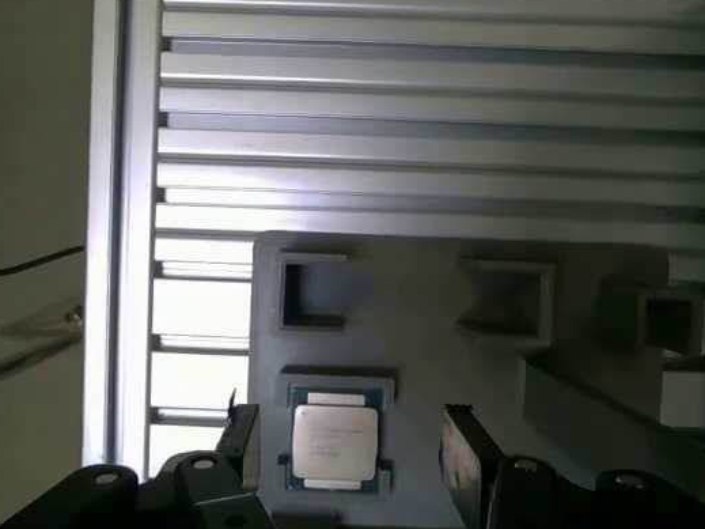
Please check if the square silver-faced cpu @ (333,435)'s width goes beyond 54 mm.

Nope

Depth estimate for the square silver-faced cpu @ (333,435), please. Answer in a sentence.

That's 268 mm.

